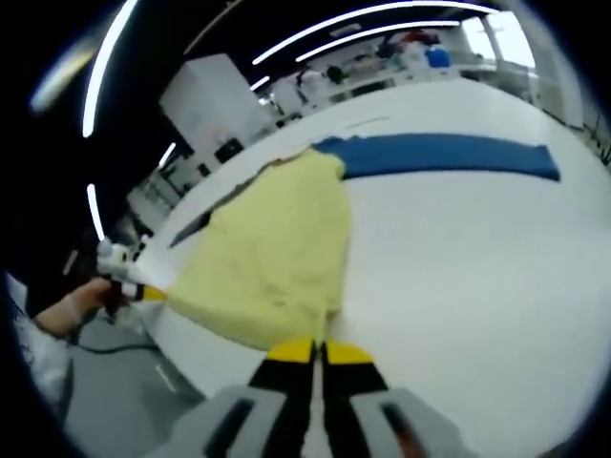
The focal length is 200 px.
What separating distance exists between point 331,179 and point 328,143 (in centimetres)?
17.5

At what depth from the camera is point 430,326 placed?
0.323 ft

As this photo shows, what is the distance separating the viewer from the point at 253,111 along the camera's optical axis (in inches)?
101.31

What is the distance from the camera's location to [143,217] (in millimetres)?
4027

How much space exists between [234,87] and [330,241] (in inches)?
137.20

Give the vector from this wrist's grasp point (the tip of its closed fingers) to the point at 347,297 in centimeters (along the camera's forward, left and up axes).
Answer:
(1.4, -1.2, 1.8)

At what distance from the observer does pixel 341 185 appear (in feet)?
0.801

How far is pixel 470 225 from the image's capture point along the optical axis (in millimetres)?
123

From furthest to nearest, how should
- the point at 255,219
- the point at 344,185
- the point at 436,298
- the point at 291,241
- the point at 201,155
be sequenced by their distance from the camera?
the point at 201,155 > the point at 255,219 > the point at 344,185 > the point at 291,241 > the point at 436,298

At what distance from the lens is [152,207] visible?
4.199 meters

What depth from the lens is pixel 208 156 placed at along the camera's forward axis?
264.6 centimetres

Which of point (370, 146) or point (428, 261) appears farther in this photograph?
point (370, 146)

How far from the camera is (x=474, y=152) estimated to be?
167 millimetres

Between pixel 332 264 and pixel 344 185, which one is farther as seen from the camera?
pixel 344 185

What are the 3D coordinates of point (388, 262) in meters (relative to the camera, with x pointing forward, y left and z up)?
(0.144, -0.056, -0.013)

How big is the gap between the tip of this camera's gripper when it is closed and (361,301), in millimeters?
28

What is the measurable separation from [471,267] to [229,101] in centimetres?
328.4

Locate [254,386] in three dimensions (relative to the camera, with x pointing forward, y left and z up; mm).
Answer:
(61, 23, -55)

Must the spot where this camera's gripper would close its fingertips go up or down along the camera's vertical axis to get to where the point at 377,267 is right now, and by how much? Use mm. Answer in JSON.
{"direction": "up", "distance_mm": 38}

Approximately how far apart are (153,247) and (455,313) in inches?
47.18

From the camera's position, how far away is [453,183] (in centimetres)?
15.8

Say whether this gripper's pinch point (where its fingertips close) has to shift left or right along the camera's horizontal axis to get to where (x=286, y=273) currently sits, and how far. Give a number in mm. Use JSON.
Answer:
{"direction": "left", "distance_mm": 35}

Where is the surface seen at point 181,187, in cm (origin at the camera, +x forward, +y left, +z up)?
(462.3, 377.3, 165.0)

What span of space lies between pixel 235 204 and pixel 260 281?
10.06 inches

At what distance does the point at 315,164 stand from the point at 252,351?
28.3cm

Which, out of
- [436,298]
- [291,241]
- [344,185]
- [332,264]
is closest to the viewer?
[436,298]

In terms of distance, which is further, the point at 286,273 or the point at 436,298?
the point at 286,273
